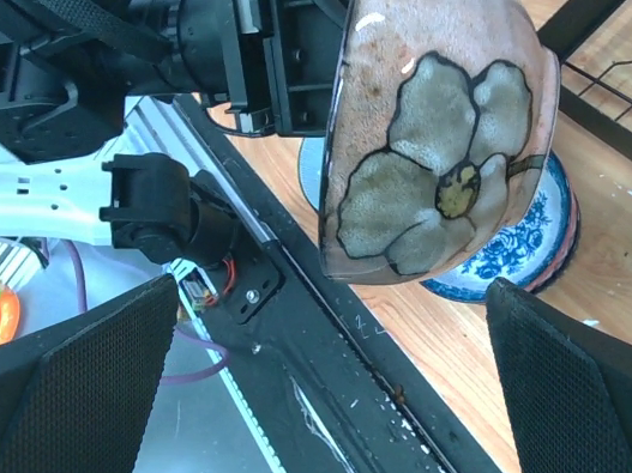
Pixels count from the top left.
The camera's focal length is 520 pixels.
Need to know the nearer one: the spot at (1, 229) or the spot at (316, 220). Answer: The spot at (1, 229).
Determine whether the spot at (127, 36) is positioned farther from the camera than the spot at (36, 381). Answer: Yes.
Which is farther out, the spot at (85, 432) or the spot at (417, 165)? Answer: The spot at (417, 165).
